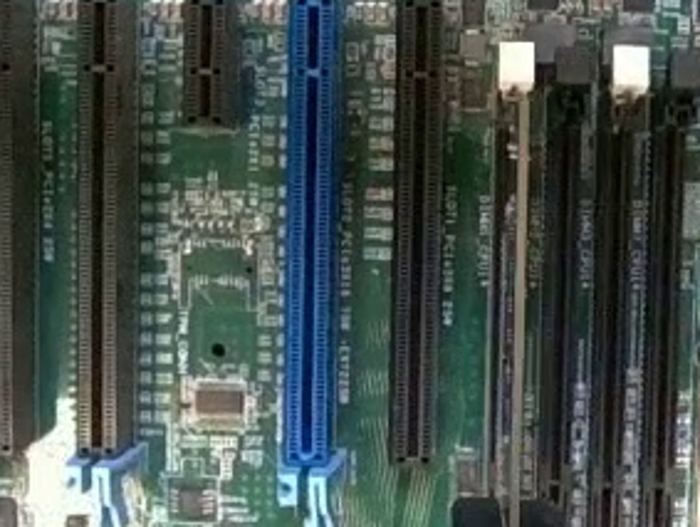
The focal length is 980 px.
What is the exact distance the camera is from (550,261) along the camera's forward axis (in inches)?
7.43

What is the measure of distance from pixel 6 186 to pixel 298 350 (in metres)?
0.064

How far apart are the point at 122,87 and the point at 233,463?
0.256ft

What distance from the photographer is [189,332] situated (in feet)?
0.658

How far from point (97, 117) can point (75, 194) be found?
0.063 ft

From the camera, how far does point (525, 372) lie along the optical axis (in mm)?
192

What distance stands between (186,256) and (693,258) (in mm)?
101

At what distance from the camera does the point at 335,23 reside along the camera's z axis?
18.4cm

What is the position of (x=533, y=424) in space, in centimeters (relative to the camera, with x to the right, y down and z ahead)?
(3.7, 3.2, 19.3)

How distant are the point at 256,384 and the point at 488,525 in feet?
0.240

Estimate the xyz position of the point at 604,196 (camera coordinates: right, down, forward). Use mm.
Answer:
(50, -13, 186)

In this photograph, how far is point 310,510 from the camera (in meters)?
0.200

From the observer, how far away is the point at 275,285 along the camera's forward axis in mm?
198

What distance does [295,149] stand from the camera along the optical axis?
18.6 cm

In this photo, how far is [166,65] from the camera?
197mm

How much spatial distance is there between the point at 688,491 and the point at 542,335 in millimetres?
43

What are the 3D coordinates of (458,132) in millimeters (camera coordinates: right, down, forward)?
(22, -26, 191)

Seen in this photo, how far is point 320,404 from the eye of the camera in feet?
0.621
